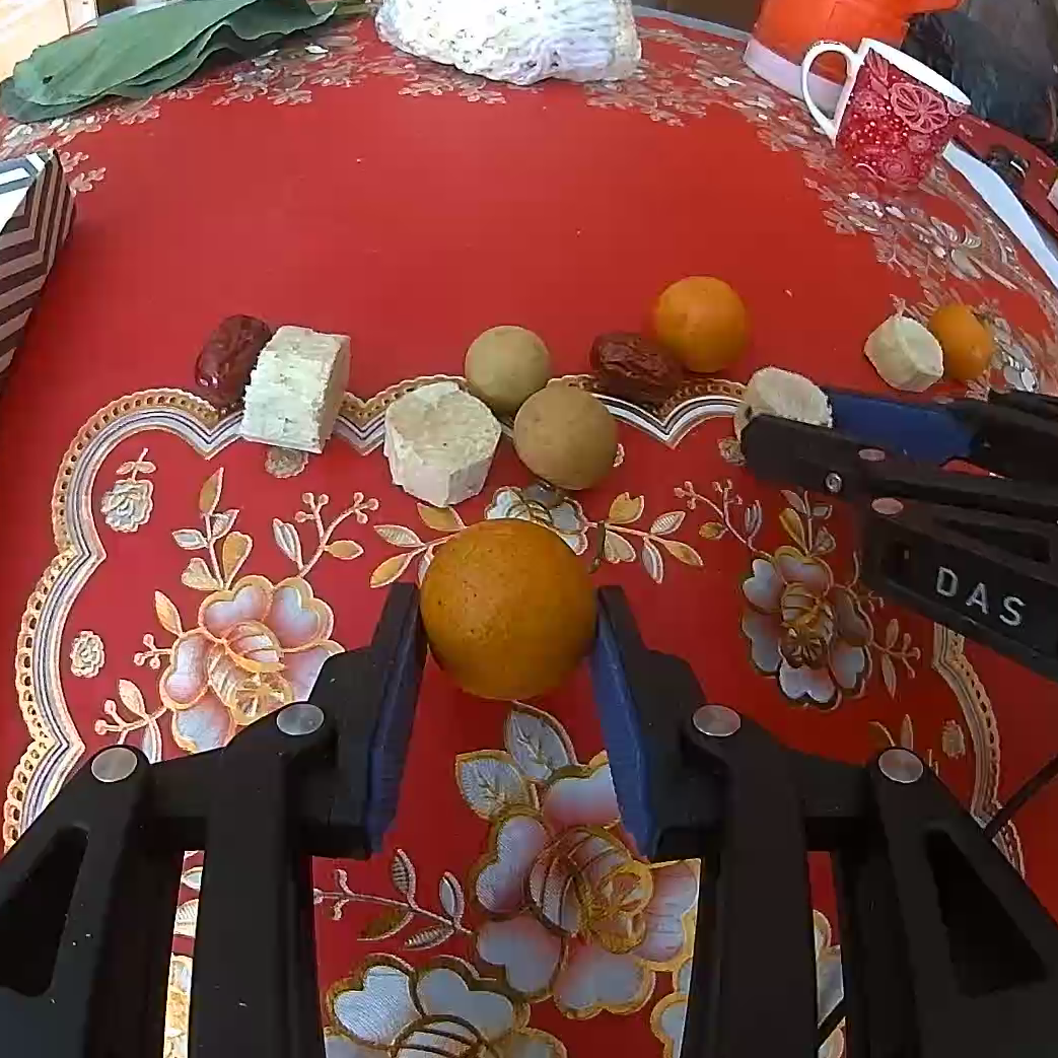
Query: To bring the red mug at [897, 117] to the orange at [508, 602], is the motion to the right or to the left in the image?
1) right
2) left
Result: 2) left
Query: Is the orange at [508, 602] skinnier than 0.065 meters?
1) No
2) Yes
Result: 2) Yes
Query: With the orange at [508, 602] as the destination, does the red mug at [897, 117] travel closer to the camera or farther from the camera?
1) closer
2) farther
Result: 1) closer
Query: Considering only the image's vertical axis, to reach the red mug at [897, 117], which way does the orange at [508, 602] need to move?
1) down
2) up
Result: 2) up
